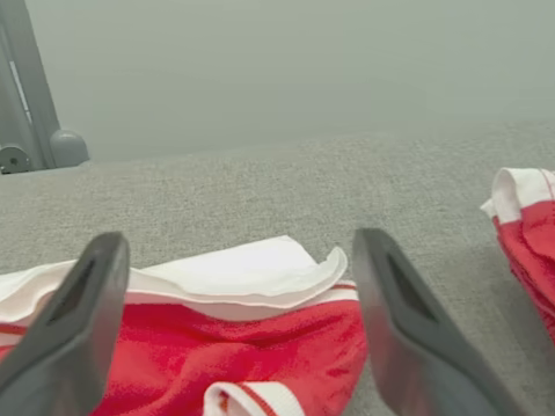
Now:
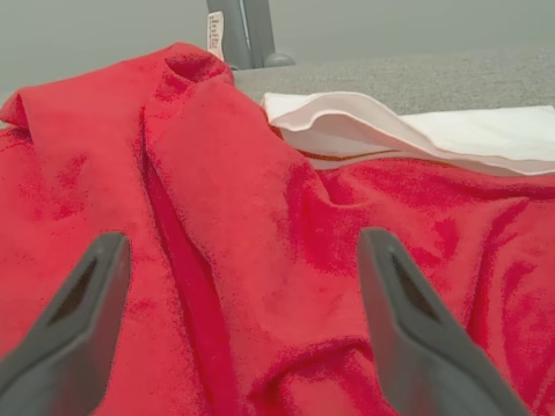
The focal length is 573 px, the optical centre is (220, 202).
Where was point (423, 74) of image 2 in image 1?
[179, 191]
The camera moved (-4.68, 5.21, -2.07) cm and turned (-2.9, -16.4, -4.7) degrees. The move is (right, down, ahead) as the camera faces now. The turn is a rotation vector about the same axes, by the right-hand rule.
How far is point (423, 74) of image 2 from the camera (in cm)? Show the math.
Match in image 1: (179, 191)
Lens distortion: small
Without the rotation = (179, 191) rotated by (2.9, 16.4, 4.7) degrees = (347, 165)
Shift in y = 165 − 74 = 91 px
Pixels from centre = 165 − 202 = -37 px
Depth = (focal length × move down − pixels from centre × move ahead) ÷ shift = (573 × 5.21 − (-37) × (-2.07)) ÷ 91 = (2985.33 − 76.59) ÷ 91 = 2908.74 ÷ 91 = 32.0 cm
